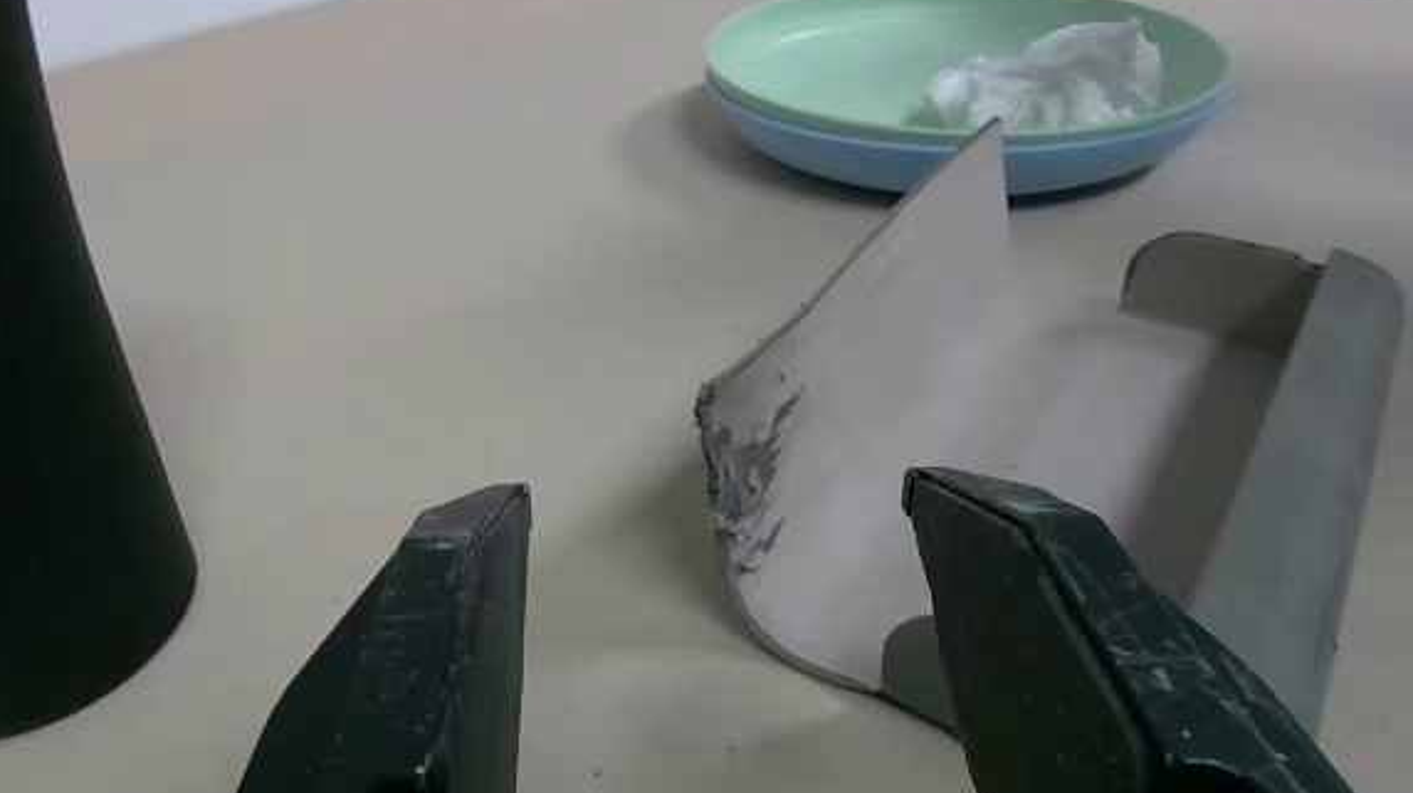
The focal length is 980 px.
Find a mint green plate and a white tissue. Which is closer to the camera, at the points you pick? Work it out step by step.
Mint green plate: pixel (838, 62), depth ≈ 41.0 cm
White tissue: pixel (1093, 75), depth ≈ 34.6 cm
Compare the depths: 34.6 < 41.0
Closer to the camera: white tissue
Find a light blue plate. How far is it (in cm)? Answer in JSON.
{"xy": [888, 164], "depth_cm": 29.9}
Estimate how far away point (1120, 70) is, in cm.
34.3
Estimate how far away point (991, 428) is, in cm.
21.2
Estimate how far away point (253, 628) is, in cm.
18.5
